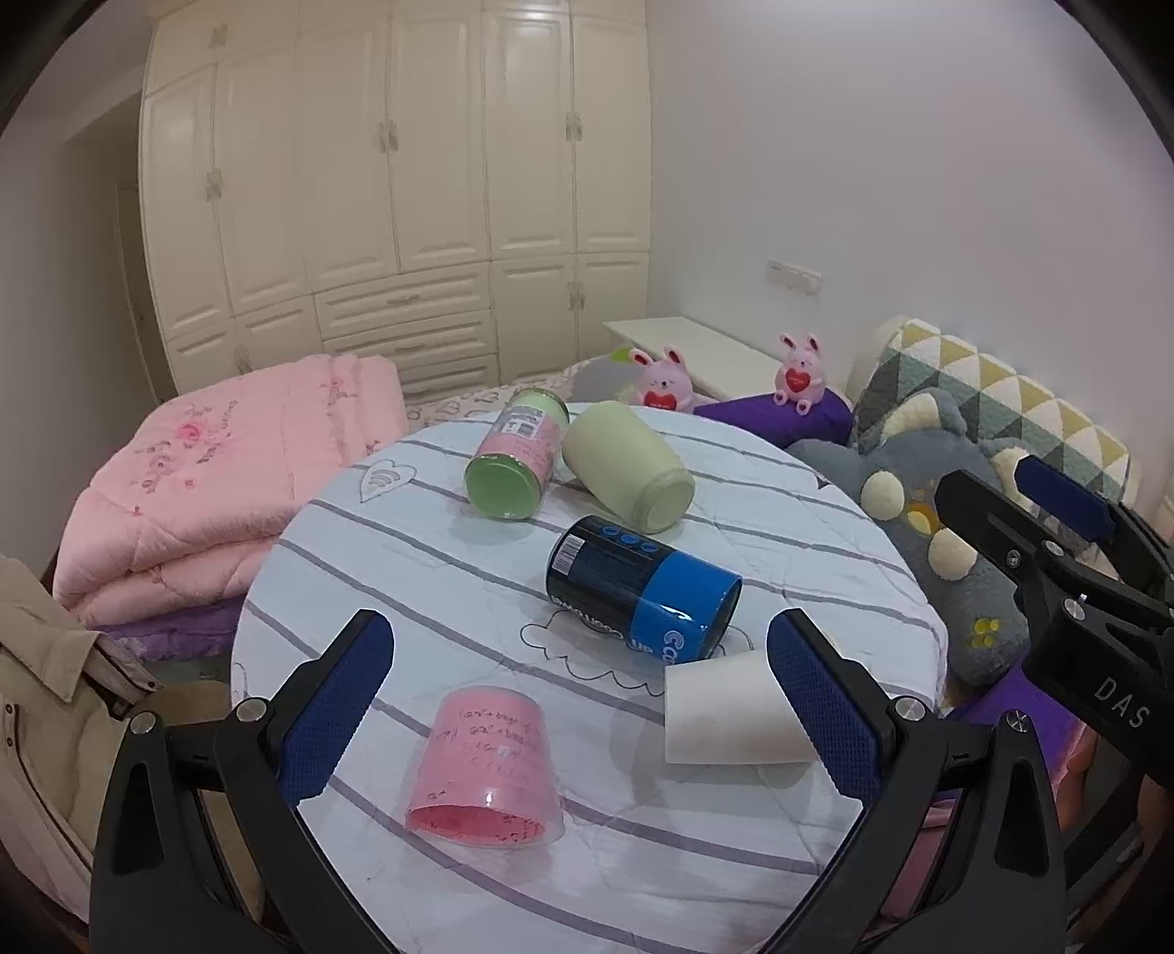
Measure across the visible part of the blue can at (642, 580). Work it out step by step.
Actual size ≈ 6.0 cm
Edge pixels: (619, 637), (659, 542)
Apparent size = sqrt((659 - 619)^2 + (637 - 542)^2) = 103 px
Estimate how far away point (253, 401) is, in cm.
102.3
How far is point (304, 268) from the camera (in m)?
1.48
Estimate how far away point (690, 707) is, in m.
0.18
